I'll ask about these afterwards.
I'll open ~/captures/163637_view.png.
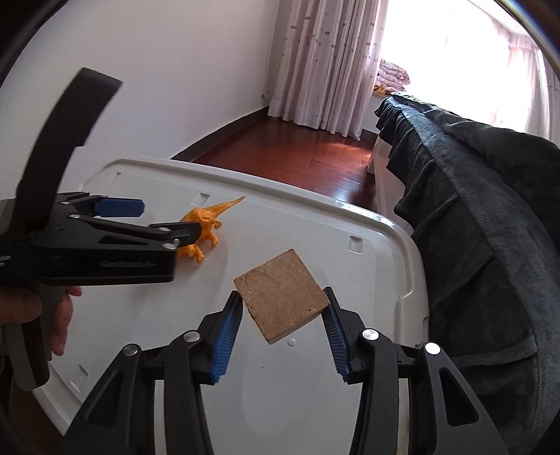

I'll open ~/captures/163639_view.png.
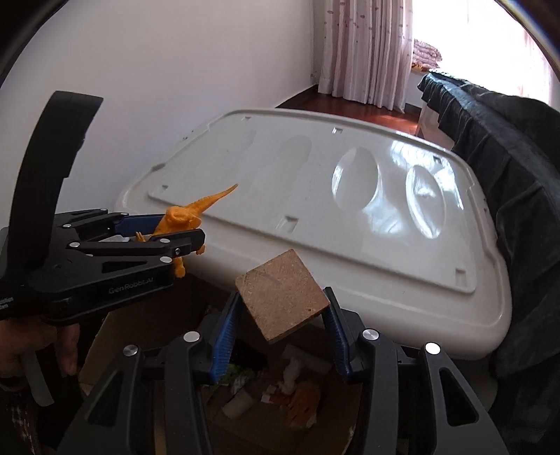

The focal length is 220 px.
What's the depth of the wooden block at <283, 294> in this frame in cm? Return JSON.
{"estimate_cm": 9.7}
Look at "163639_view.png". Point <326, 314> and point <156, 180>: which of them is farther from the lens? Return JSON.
{"estimate": "point <156, 180>"}
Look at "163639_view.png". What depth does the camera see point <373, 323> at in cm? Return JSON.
{"estimate_cm": 17.1}
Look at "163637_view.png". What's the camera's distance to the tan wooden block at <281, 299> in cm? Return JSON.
{"estimate_cm": 9.6}
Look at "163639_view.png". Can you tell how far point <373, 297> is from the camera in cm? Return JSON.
{"estimate_cm": 18.5}
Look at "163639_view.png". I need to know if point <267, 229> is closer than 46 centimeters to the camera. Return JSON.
{"estimate": true}
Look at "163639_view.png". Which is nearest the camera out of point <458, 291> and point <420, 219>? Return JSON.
{"estimate": "point <458, 291>"}
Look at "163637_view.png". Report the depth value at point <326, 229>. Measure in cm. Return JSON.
{"estimate_cm": 27.9}
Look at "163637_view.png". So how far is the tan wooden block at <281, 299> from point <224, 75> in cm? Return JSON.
{"estimate_cm": 135.3}
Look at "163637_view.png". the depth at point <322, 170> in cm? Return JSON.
{"estimate_cm": 112.8}
